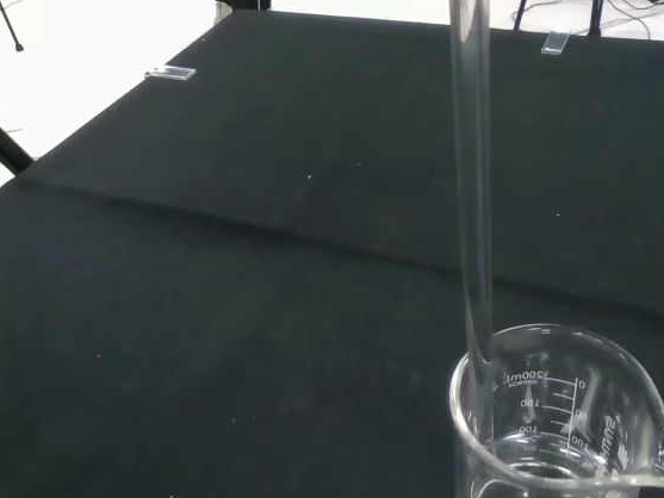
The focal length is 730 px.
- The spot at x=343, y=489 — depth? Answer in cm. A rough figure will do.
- 33 cm
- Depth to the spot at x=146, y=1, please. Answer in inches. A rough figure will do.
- 116 in
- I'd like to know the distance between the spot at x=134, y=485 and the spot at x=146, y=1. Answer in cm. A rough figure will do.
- 288 cm
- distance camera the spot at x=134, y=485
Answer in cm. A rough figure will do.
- 35 cm
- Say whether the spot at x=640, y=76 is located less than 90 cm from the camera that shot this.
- yep
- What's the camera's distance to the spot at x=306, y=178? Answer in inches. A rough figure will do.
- 21 in
